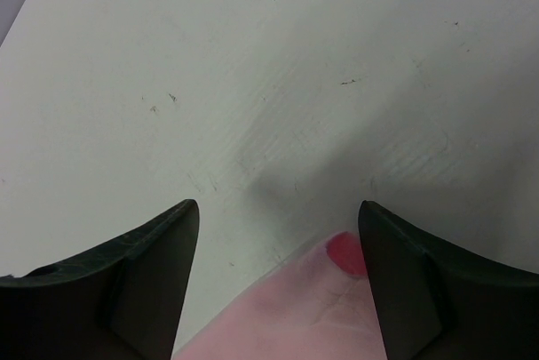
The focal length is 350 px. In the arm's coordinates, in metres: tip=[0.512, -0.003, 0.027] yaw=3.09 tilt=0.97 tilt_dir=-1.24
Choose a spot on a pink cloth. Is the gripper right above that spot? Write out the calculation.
Pink cloth: pixel (307, 319)
Spot straight below the gripper: (290, 199)
Offset right in the picture ~ 0.009 m
Offset up in the picture ~ -0.055 m
Picture right, in the arm's axes = (cos(yaw), sin(yaw)) = (cos(3.09), sin(3.09)) = (-0.999, 0.052)
Picture up, in the arm's axes = (-sin(yaw), cos(yaw)) = (-0.052, -0.999)
Move = offset right * picture right + offset up * picture up = 0.009 * (-0.999, 0.052) + (-0.055) * (-0.052, -0.999) = (-0.006, 0.055) m
Target = tip + move = (0.512, -0.003) + (-0.006, 0.055) = (0.506, 0.052) m
Length of the move = sqrt((-0.006)**2 + 0.055**2) = 0.055 m
Lined up (within 0.02 m)? 0.055 >= 0.02, so no
